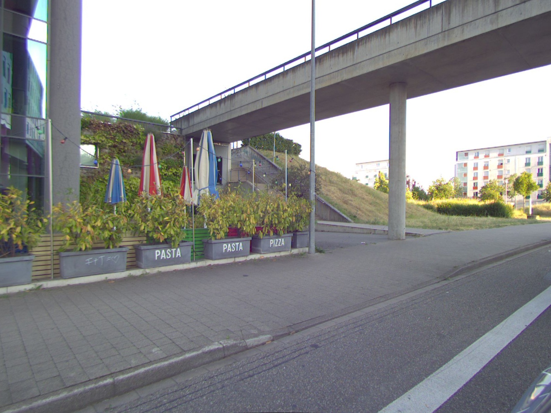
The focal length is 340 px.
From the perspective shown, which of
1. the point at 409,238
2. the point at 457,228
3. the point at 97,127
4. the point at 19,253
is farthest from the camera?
the point at 97,127

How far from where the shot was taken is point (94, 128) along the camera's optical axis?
59.9ft

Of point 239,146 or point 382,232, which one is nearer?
point 382,232

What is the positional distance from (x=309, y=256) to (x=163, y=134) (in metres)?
15.5

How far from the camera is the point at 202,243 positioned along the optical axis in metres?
7.88

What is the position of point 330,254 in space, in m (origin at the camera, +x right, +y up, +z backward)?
(1.42, -1.17, -8.73)

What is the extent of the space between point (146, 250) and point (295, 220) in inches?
177

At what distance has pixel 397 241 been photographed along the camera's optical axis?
448 inches

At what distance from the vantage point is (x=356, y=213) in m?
21.1

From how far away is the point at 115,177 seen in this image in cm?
1560

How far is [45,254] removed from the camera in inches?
233

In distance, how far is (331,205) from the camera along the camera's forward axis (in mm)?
20992

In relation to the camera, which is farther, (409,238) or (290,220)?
(409,238)

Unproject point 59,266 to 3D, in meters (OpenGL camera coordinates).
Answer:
(-3.67, -0.98, -5.86)

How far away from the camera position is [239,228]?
25.9ft

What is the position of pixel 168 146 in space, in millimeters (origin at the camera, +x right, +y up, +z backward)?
(-6527, 3521, -20855)

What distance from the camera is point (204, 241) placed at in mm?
7609

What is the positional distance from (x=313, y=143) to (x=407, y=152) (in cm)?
533

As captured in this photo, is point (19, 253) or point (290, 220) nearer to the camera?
point (19, 253)

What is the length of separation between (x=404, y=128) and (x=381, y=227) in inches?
208

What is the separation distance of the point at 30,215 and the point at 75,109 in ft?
10.0

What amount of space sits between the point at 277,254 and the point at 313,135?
10.2ft

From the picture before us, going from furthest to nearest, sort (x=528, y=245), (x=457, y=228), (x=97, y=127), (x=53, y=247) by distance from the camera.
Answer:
(x=97, y=127)
(x=457, y=228)
(x=528, y=245)
(x=53, y=247)
